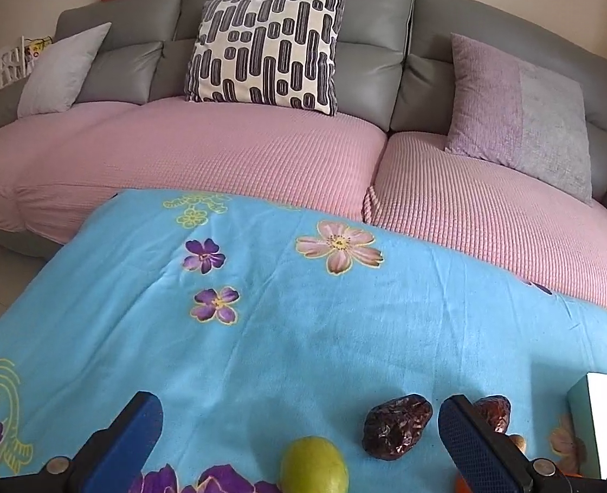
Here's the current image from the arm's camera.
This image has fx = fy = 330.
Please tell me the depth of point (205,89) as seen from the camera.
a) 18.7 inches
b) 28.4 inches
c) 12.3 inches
b) 28.4 inches
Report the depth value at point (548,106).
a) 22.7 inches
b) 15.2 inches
a) 22.7 inches
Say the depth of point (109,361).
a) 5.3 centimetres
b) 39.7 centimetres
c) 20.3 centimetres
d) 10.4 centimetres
c) 20.3 centimetres
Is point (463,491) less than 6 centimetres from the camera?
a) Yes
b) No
b) No
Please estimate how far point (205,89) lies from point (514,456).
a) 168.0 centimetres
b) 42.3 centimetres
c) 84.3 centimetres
c) 84.3 centimetres
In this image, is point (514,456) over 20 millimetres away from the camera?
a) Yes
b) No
a) Yes
